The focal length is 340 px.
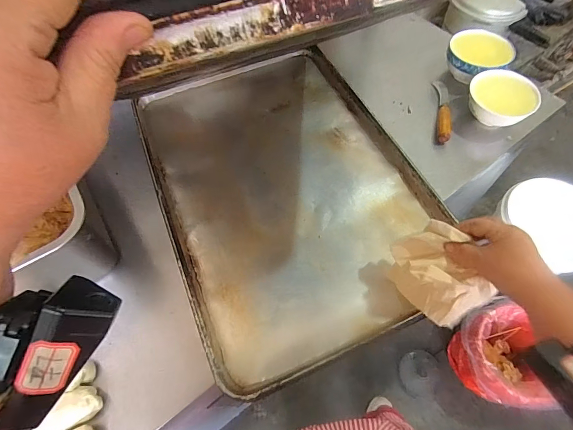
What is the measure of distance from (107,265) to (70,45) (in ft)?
1.57

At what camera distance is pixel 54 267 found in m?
0.52

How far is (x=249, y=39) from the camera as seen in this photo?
6.83 inches

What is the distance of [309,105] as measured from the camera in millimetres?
672

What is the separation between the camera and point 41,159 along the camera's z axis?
0.12 meters

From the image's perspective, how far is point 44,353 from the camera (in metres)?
0.16

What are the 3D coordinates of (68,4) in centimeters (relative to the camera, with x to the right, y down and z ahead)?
(-7.7, -7.4, 12.1)

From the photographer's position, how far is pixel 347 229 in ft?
1.76

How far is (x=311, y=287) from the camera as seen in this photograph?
0.49 meters

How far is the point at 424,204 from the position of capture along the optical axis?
554 mm

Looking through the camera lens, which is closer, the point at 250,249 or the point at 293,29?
the point at 293,29

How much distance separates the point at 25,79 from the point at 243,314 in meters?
0.41

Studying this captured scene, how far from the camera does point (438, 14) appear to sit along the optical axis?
1536mm

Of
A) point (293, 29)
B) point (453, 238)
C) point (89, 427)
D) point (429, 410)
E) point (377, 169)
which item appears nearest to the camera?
point (293, 29)

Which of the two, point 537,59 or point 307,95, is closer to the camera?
point 307,95

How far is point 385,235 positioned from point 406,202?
0.258ft

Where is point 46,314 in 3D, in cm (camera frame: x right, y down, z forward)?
(-10.7, 4.4, 15.3)

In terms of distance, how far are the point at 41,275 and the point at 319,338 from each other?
1.352ft

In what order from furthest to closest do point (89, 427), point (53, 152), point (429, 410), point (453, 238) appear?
1. point (429, 410)
2. point (89, 427)
3. point (453, 238)
4. point (53, 152)

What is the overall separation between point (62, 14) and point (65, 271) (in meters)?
0.52

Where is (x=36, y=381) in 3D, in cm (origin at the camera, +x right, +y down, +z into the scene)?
(-11.6, 7.8, 15.9)

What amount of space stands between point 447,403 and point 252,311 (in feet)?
3.30

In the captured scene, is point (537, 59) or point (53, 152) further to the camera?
point (537, 59)
